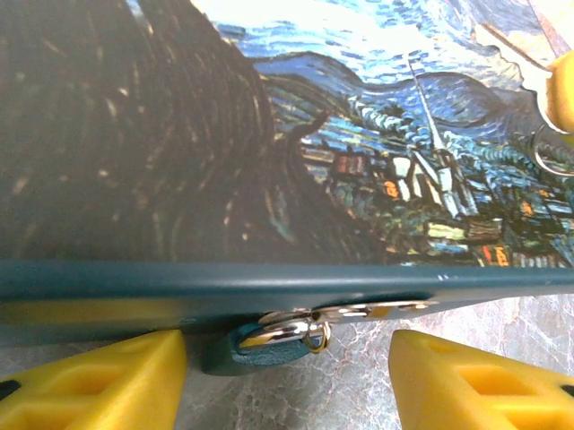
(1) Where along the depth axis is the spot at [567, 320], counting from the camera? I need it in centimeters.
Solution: 18.7 centimeters
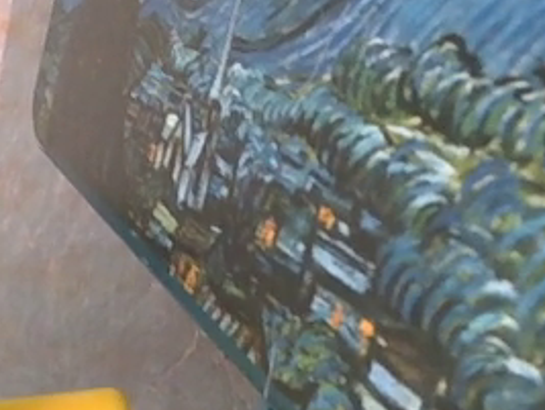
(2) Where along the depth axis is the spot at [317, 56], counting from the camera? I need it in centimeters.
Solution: 7.6 centimeters
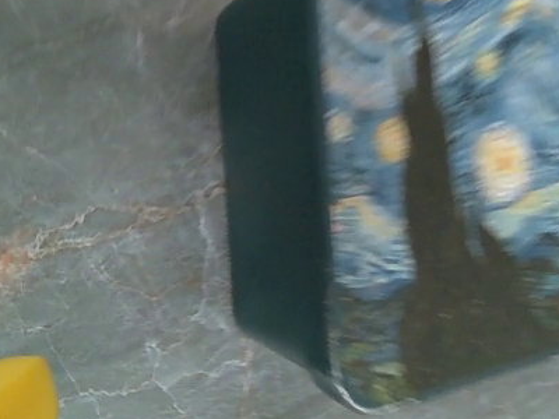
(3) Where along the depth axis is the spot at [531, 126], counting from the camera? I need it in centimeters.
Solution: 15.9 centimeters
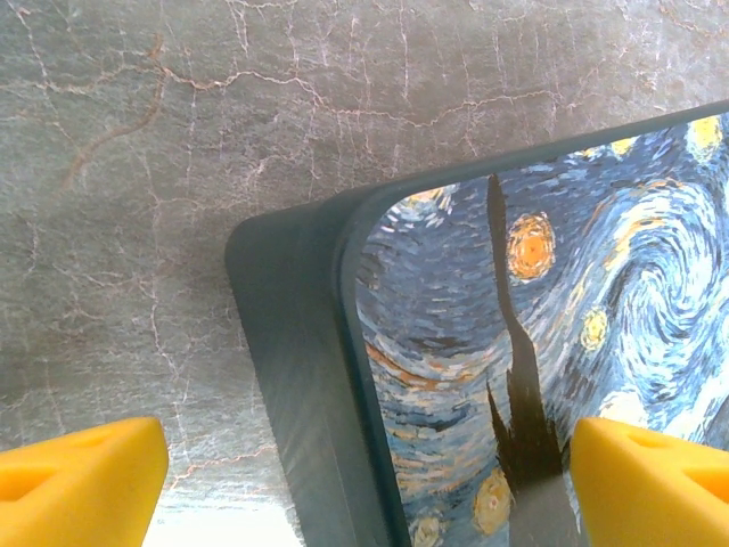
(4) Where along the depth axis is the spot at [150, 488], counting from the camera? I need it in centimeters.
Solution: 8.9 centimeters
